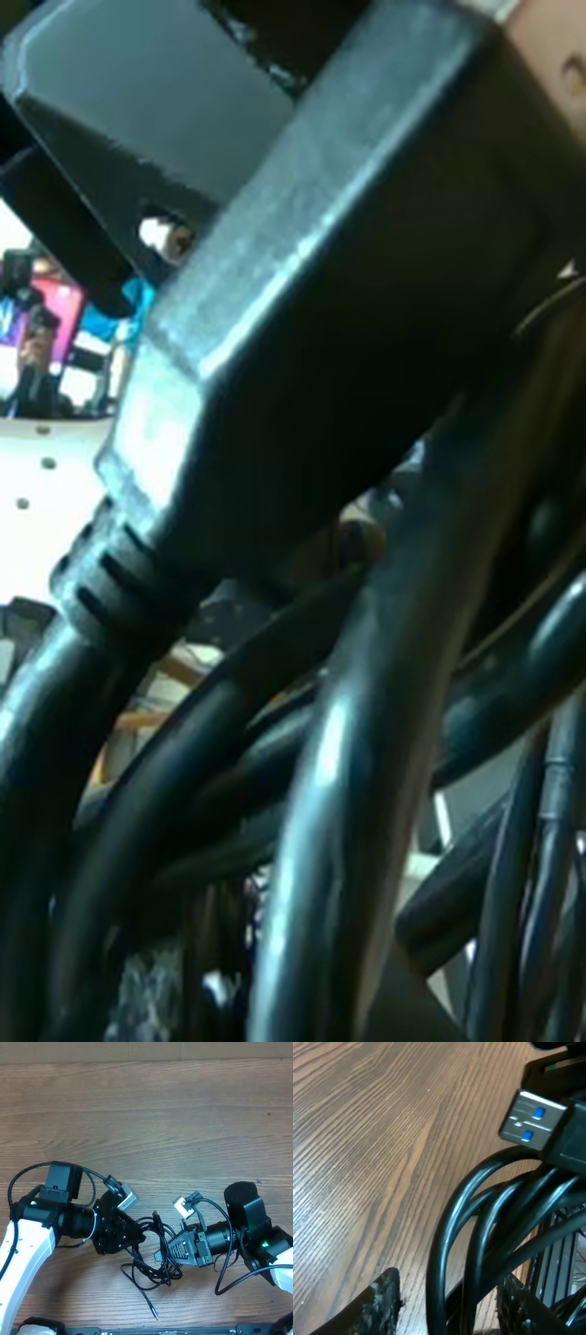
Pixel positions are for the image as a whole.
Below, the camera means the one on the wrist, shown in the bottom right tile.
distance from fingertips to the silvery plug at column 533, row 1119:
2.5 in
